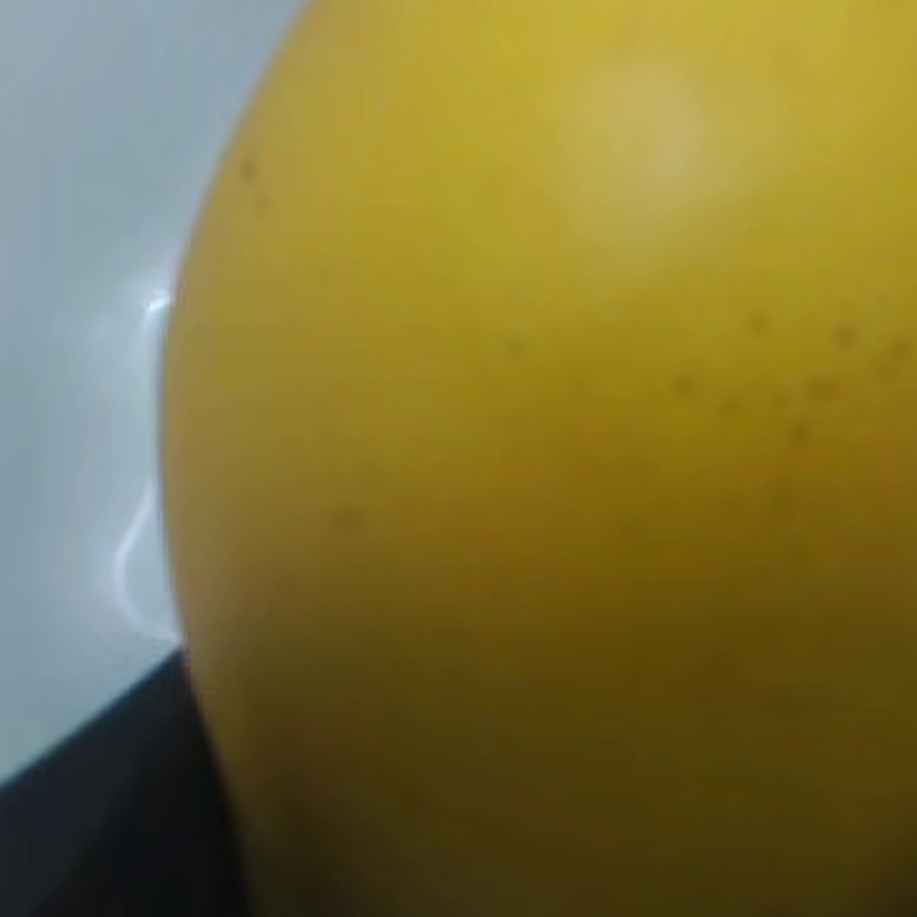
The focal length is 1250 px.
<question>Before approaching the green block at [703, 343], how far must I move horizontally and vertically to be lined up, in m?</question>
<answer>Not in frame</answer>
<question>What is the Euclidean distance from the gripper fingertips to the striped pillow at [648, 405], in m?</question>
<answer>Not visible</answer>
